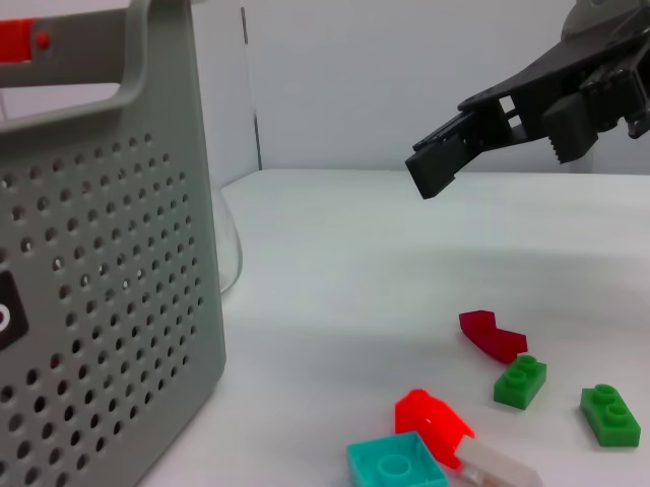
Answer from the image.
Suppose someone rolled the green block at (614, 426) directly at the red block at (420, 413). Would it head toward the left or right of the photo?
left

Looking at the front of a transparency of this image, is the red block at (420, 413) on the left or right of the green block at (614, 426)?
left

